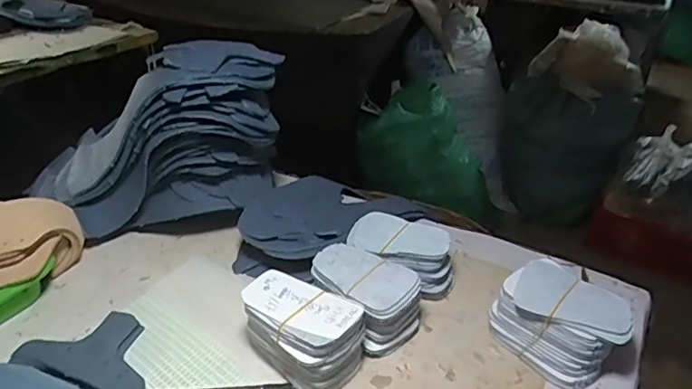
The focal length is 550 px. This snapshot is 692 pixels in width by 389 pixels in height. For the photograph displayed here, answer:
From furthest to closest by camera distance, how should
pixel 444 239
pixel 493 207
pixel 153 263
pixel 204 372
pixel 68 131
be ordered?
pixel 493 207, pixel 68 131, pixel 153 263, pixel 444 239, pixel 204 372

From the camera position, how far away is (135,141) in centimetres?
59.7

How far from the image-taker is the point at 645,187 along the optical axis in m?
1.705

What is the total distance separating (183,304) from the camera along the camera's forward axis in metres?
0.558

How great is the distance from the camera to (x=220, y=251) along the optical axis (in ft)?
2.083

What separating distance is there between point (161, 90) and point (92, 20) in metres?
0.586

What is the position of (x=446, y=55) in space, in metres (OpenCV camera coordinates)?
(0.402, -0.559, 2.223)

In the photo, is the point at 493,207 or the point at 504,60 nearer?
the point at 493,207

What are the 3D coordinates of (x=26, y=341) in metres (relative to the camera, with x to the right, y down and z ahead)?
(-0.292, 0.135, 0.507)

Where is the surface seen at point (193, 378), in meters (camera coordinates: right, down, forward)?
(-0.135, 0.163, 0.491)

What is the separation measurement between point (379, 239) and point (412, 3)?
1812 millimetres

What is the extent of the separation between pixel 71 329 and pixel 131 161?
18.9 centimetres

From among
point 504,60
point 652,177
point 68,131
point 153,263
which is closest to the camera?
point 153,263

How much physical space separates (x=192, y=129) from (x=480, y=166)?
1.531 metres

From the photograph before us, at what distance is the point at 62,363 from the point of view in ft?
1.573

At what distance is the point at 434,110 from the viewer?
6.200ft

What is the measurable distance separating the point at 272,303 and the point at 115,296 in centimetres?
20.2

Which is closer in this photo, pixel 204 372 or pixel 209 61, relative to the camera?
pixel 204 372

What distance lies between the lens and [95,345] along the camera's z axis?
1.633 feet

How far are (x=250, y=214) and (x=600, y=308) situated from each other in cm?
36.5

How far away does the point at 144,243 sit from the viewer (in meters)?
0.648

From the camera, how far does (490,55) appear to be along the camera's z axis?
2.273 metres

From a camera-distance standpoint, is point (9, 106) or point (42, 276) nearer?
point (42, 276)
